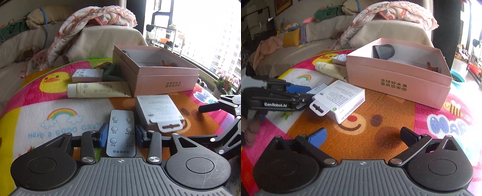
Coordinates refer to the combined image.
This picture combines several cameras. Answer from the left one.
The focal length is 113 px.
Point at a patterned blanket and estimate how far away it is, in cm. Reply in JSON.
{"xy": [98, 16], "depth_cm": 36.5}
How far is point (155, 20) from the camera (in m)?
2.486
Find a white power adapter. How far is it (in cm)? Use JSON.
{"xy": [87, 74], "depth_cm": 26.6}
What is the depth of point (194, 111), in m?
0.214
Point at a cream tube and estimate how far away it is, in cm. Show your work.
Position in the image: (98, 91)
Edges: (67, 91), (129, 89)
Size in the image = √((129 - 67)² + (91 - 89)²) = 62 px
Physical size ≈ 12.9 cm
Depth = focal length · physical size / size in the image = 113 · 12.9 / 62 = 23.5 cm
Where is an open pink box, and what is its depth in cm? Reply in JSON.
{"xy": [162, 78], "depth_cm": 22.5}
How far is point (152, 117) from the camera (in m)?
0.159
